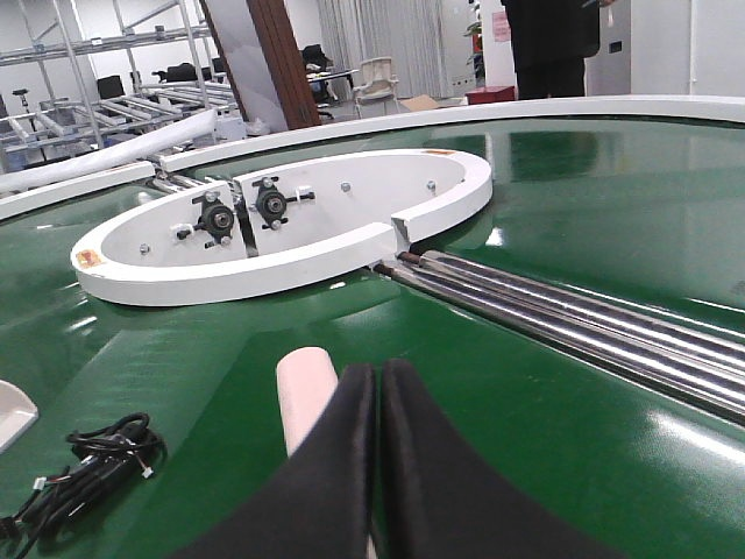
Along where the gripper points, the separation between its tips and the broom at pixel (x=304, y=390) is 0.200 meters.
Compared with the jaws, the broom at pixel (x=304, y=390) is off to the left.
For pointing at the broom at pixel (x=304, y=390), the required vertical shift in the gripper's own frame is down.
